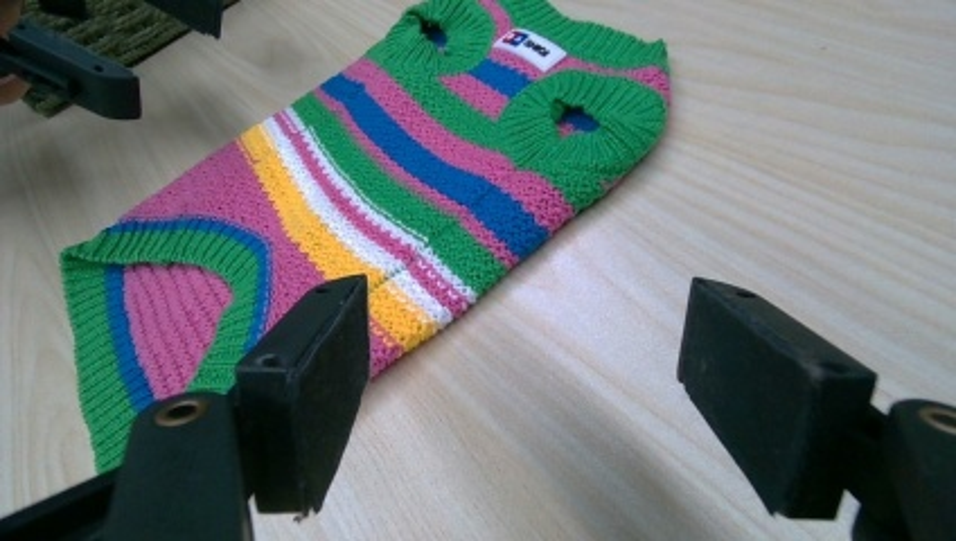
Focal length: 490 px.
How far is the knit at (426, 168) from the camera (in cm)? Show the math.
Real span ≈ 26.5 cm
Edge pixels: (83, 409), (618, 34)
Span in the image = sqrt((618 - 83)^2 + (409 - 34)^2) = 653 px
Distance from the camera = focal length * real span / span in the image = 490 * 26.5 / 653 = 19.9 cm
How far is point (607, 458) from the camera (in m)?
0.136
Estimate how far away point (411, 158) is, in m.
0.210
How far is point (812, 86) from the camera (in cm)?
18.6
